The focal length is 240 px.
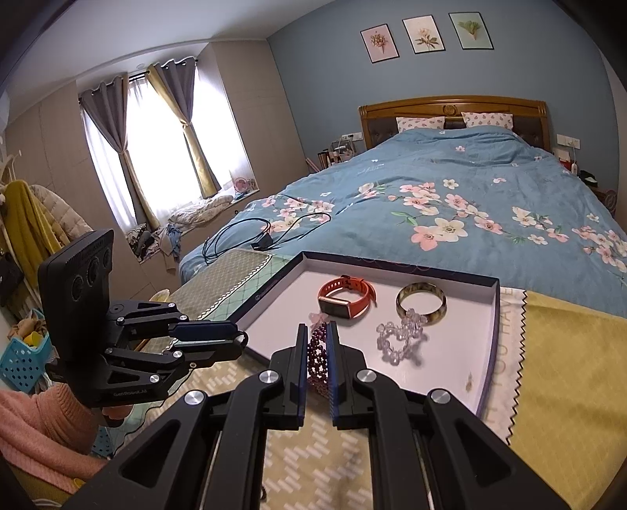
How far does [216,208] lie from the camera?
2.178 m

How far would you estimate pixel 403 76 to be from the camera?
1560 millimetres

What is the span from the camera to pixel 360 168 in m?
1.219

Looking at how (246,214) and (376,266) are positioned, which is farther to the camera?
(246,214)

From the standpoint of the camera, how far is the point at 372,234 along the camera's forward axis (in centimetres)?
55.8

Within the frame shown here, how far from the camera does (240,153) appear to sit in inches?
90.90

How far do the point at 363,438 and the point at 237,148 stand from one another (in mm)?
2735

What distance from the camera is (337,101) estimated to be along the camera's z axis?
2139 mm

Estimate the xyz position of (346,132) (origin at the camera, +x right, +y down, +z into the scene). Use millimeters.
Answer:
(348, -1538, 2330)

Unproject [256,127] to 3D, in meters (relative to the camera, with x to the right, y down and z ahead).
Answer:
(-0.647, -1.603, 2.277)

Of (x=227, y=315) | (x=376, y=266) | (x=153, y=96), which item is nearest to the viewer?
(x=376, y=266)

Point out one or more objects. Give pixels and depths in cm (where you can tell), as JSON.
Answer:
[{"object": "black cable", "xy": [267, 235]}, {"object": "clear bead bracelet", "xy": [400, 339]}, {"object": "yellow-brown bangle", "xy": [421, 304]}, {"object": "shallow white-lined box", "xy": [486, 353], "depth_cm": 18.7}, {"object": "orange watch", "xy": [347, 298]}, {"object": "dark red bead bracelet", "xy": [318, 361]}]

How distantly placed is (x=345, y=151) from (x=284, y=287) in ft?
8.069

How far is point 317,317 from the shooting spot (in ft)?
0.951

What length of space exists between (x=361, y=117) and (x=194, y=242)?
6.734 feet

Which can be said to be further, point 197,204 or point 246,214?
point 197,204

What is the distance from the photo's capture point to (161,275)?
6.088 feet

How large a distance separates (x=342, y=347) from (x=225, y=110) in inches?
109.90
